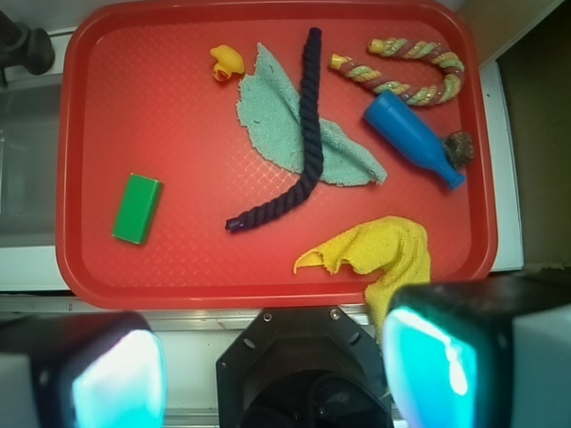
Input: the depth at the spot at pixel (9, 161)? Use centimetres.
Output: 31.6 centimetres
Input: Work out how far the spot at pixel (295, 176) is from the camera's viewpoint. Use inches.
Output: 12.6 inches
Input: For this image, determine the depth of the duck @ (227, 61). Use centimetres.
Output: 31.5 centimetres
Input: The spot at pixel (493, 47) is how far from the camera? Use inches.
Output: 11.9 inches
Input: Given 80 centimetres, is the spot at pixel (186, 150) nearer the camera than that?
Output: yes
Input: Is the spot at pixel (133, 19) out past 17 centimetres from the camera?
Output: yes
